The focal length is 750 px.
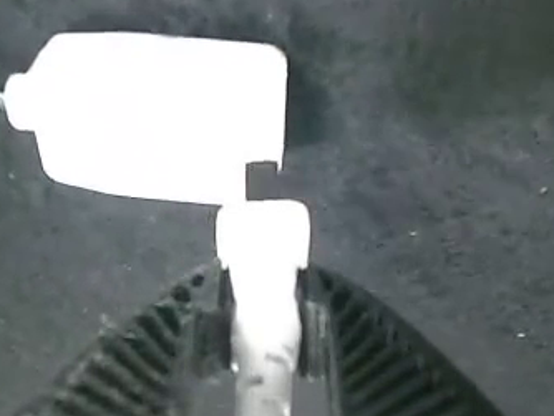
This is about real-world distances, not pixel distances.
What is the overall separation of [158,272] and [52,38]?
6.8 cm

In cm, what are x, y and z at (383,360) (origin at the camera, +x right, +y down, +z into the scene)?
(1.5, 2.1, 10.4)

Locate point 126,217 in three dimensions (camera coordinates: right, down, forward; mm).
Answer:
(-37, 2, 185)

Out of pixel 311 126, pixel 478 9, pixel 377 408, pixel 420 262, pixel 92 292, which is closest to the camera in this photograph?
pixel 377 408

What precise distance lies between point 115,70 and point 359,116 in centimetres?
5.1

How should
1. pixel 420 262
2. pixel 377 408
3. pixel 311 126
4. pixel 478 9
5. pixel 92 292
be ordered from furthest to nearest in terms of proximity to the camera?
pixel 92 292 > pixel 420 262 > pixel 311 126 > pixel 478 9 > pixel 377 408

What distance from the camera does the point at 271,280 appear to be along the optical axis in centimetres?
12.5

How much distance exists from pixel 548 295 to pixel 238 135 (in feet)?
0.304

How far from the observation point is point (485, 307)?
192 millimetres

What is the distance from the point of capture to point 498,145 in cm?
15.9

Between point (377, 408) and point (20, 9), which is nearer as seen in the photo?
point (377, 408)

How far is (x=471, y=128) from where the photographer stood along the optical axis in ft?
0.515

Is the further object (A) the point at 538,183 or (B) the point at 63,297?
(B) the point at 63,297

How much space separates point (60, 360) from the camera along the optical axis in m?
0.226

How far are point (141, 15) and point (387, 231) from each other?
7.5 centimetres

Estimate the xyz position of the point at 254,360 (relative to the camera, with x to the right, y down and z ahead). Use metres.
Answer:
(-0.004, 0.025, 0.122)

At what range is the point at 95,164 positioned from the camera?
0.503ft

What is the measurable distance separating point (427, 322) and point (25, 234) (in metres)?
0.105

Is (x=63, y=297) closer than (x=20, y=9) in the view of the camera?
No

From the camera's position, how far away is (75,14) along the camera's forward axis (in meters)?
0.151

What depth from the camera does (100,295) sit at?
0.206 metres

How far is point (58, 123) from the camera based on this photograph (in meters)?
0.148
